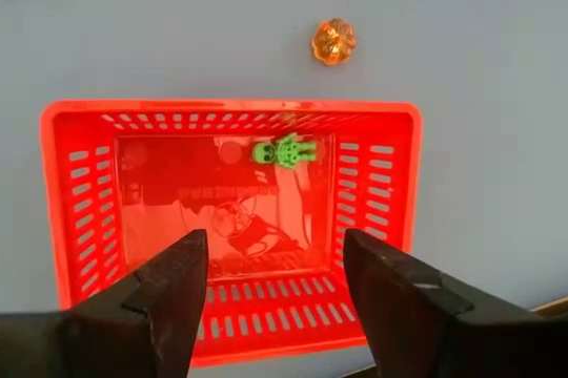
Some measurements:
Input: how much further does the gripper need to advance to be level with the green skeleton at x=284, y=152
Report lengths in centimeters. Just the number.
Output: 8.4
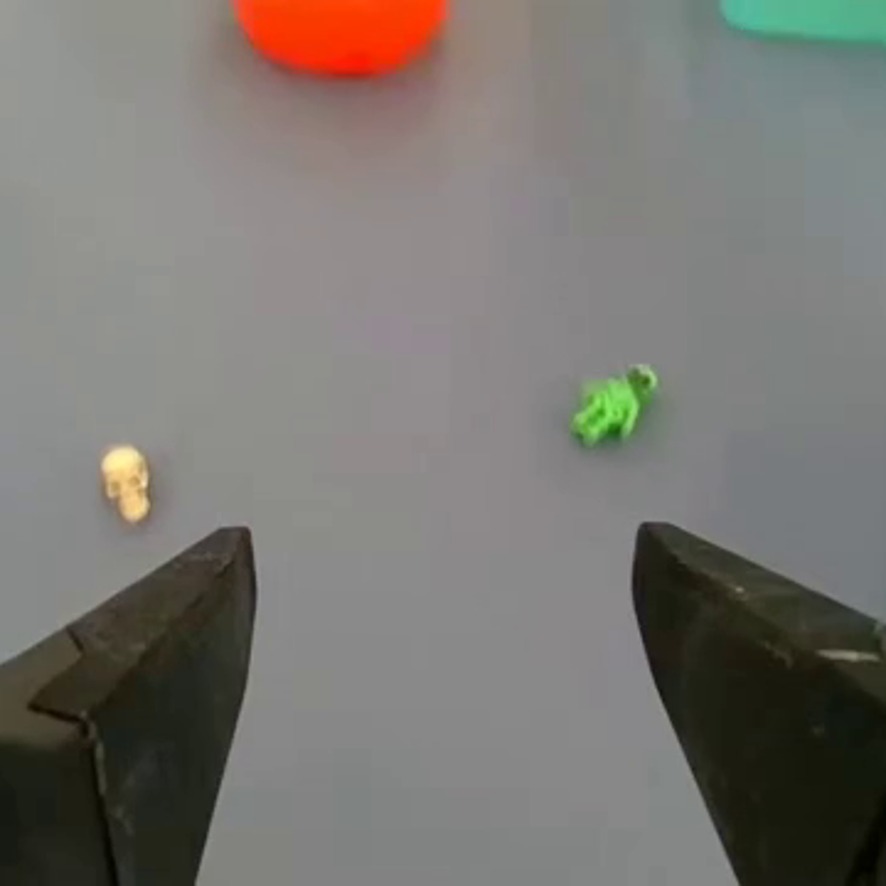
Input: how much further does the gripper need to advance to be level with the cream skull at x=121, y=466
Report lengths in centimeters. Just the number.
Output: 14.4
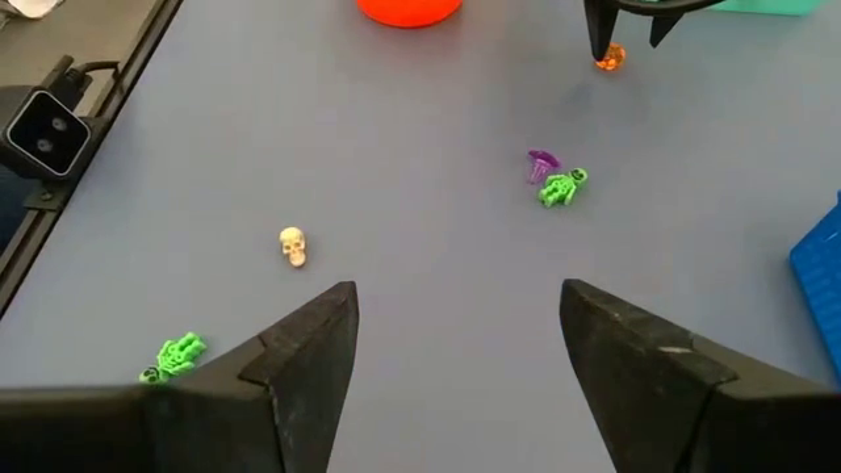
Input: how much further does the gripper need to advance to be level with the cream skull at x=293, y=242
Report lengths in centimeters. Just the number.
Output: 14.5
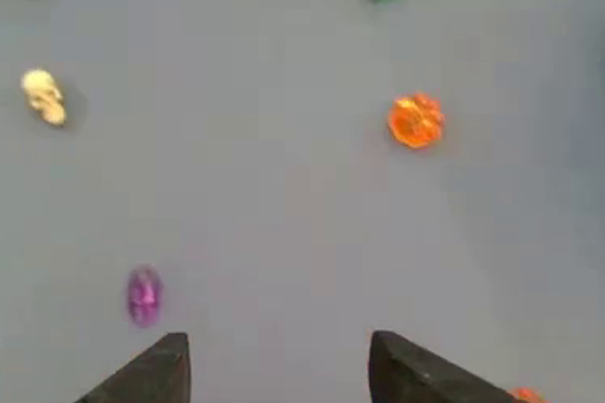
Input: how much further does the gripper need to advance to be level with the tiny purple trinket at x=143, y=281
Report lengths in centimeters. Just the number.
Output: 11.6
